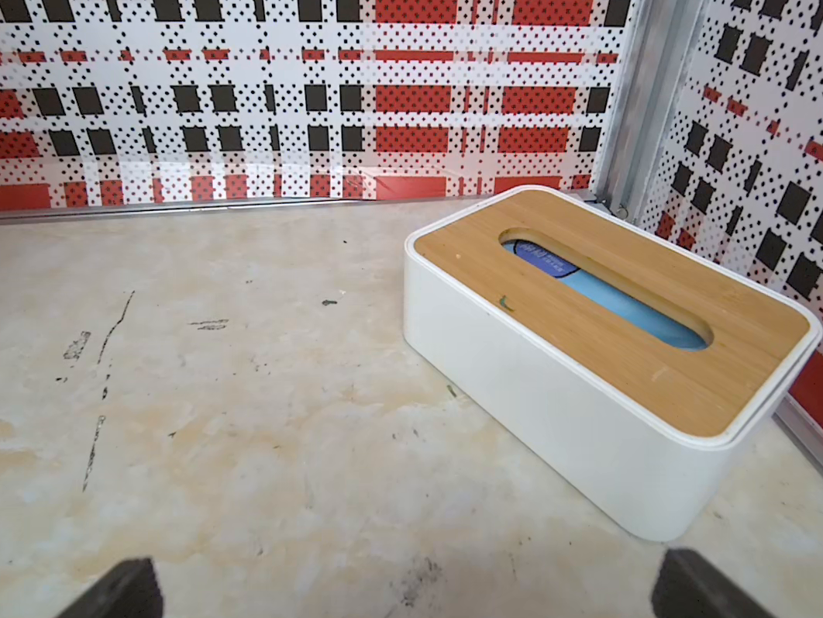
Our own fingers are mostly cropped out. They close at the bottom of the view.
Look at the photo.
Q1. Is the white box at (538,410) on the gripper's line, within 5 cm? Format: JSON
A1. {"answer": false}

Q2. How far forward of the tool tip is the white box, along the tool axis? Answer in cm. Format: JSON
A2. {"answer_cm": 13.2}

